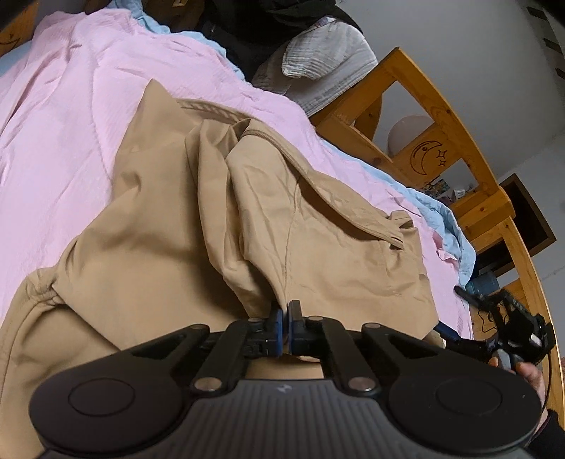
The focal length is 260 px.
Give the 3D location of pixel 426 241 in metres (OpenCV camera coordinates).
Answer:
(0.329, -0.007, 0.554)

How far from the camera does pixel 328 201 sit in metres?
0.25

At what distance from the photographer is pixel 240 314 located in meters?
0.17

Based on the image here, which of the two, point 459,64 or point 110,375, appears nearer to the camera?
point 110,375

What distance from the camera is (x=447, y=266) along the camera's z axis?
0.59 meters

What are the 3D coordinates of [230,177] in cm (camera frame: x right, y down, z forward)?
(-3.8, -4.6, 17.3)

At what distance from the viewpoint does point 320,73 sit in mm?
744

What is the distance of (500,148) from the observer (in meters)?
1.98

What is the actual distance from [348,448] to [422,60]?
7.877ft

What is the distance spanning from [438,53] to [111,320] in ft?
8.06

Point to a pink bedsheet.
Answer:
(59, 117)

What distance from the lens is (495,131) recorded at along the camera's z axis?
1855 mm

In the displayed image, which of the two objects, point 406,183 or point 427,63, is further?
point 427,63

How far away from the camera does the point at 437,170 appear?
1.867ft

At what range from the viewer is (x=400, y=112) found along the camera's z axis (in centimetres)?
192.6

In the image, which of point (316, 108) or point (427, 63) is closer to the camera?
point (316, 108)

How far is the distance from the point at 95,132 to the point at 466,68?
2.57m

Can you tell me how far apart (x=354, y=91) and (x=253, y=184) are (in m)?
0.41

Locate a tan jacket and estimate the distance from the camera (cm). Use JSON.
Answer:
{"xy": [169, 226], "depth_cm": 16.2}
